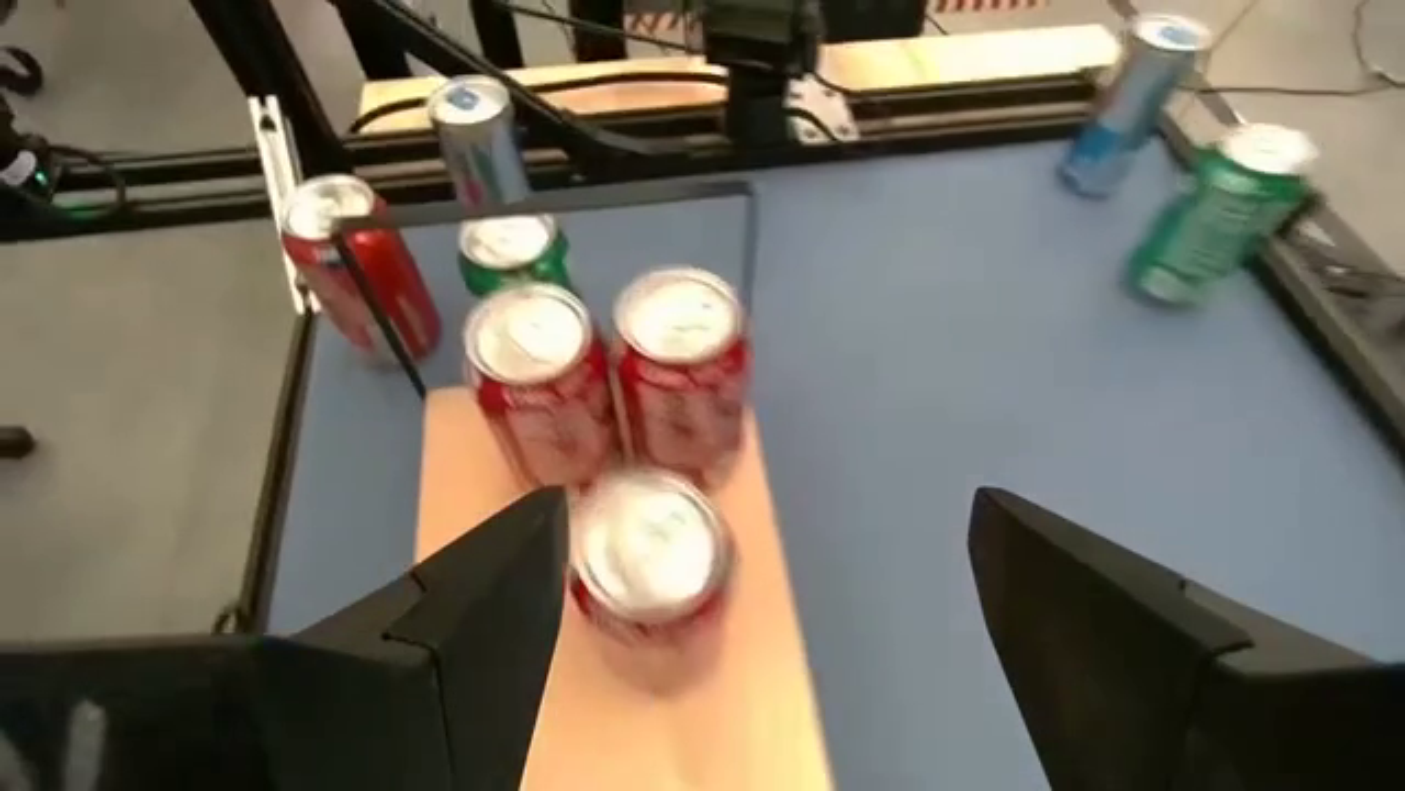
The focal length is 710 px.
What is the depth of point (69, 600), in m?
1.17
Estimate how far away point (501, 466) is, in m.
0.41
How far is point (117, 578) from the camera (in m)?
1.19
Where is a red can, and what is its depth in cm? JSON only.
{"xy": [686, 350], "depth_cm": 30.9}
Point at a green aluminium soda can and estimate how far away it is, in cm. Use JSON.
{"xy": [1245, 194], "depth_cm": 45.7}
